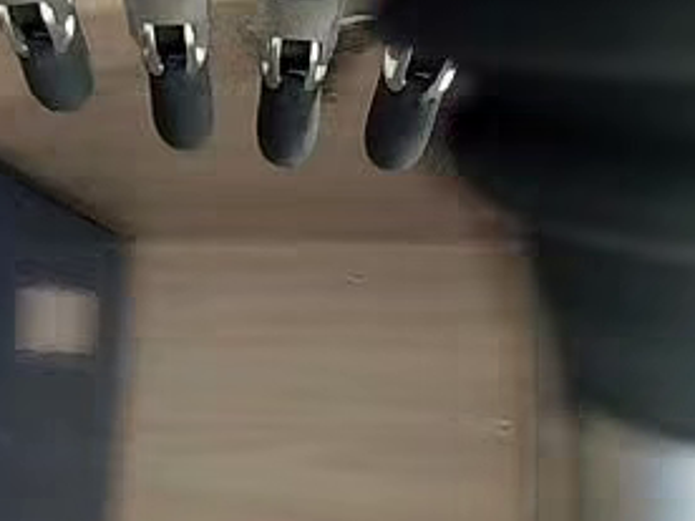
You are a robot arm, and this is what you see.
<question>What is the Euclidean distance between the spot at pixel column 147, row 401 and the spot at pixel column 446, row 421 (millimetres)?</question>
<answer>242 millimeters</answer>
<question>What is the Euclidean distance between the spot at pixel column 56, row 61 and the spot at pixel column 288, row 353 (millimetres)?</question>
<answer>478 millimeters</answer>
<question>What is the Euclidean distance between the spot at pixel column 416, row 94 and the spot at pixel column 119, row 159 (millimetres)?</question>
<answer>326 millimeters</answer>
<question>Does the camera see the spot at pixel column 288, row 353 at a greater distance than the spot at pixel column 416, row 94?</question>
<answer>yes</answer>
